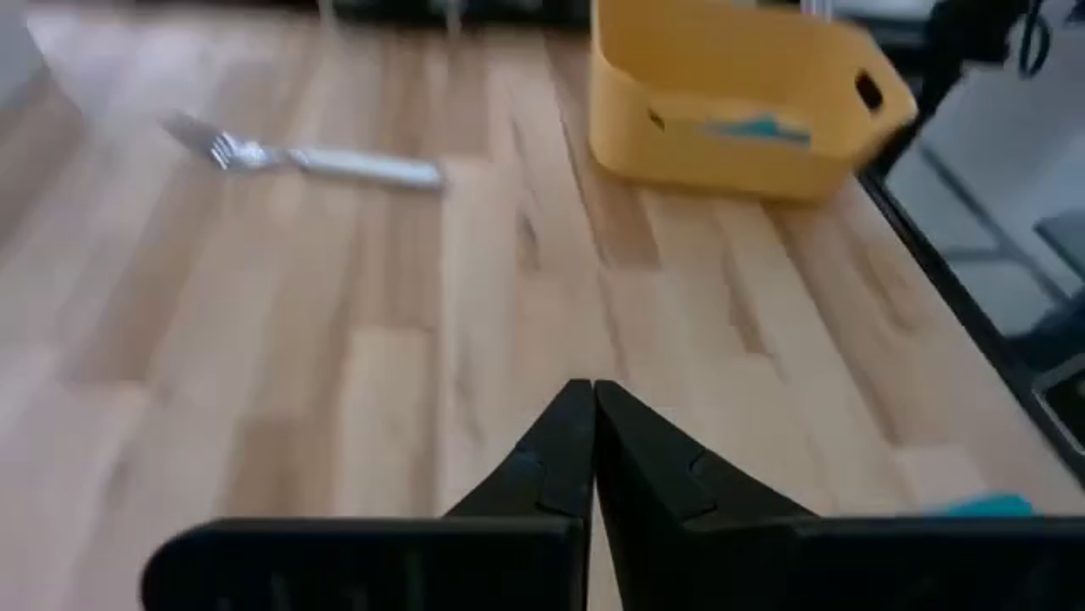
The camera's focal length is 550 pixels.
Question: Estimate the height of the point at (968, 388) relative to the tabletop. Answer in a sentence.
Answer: It's 0.0 cm up.

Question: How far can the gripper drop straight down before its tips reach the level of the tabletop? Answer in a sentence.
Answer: I'd estimate 13.8 cm.

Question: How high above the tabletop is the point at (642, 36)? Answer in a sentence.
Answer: Its height is 4.9 cm.

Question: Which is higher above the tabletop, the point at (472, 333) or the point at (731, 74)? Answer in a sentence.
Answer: The point at (731, 74) is higher.

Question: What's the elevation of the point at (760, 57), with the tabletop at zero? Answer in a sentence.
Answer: Its height is 4.6 cm.

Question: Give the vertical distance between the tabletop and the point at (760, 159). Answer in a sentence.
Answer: It's 3.8 cm up.

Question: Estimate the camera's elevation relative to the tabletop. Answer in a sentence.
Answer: It's 23.3 cm up.

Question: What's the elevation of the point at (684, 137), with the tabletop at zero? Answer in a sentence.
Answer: Its height is 4.7 cm.

